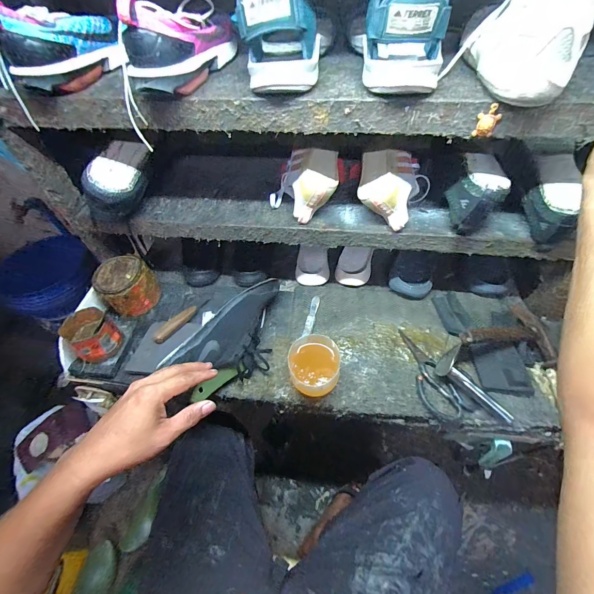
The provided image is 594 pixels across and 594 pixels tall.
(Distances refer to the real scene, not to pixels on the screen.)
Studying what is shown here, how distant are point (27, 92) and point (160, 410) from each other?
17.51 inches

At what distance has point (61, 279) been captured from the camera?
133.9cm

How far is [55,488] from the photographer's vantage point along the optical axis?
29.3 cm

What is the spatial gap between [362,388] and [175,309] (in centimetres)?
44.4

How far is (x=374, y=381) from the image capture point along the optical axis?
21.59 inches

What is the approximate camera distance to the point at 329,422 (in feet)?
3.449

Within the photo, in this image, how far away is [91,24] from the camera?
0.399 metres

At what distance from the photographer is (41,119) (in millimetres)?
429

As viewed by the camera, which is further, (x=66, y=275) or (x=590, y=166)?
(x=66, y=275)

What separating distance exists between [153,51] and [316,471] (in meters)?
1.104

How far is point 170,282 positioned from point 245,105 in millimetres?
474

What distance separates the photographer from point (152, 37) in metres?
0.326

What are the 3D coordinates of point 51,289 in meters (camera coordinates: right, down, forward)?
(-1.088, -0.033, 1.332)

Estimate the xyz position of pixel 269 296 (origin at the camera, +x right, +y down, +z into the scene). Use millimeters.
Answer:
(-54, -2, 601)

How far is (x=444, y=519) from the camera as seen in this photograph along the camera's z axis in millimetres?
509

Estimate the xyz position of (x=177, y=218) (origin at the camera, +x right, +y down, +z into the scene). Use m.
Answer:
(-0.222, -0.147, 0.561)

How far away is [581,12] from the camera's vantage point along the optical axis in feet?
0.891

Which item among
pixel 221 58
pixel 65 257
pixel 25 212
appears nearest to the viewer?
pixel 221 58

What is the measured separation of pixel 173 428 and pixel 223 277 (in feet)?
1.420

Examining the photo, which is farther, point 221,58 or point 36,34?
point 221,58

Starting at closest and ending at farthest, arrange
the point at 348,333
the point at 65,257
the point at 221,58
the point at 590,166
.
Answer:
1. the point at 590,166
2. the point at 221,58
3. the point at 348,333
4. the point at 65,257

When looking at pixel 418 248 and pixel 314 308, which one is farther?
pixel 314 308

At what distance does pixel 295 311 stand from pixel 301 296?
0.037m
